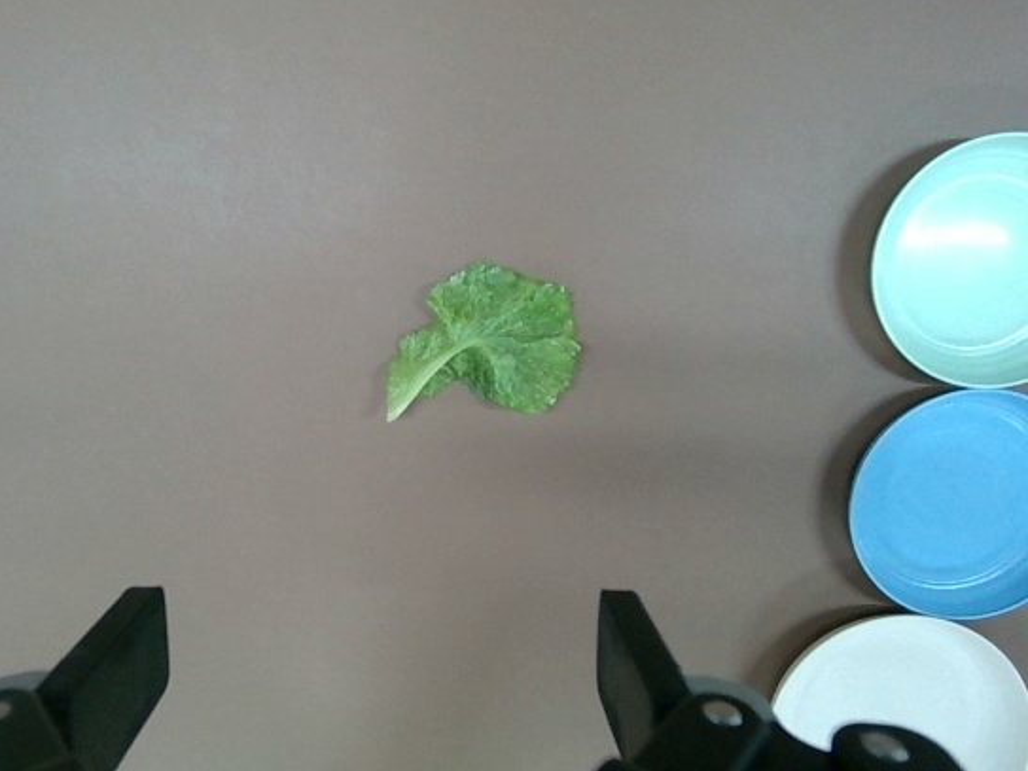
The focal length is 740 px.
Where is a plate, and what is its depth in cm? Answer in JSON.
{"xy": [949, 252], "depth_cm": 58.1}
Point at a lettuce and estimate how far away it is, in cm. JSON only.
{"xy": [500, 336], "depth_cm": 58.8}
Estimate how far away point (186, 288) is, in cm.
60.4
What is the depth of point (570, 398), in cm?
61.4
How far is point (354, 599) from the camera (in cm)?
64.2
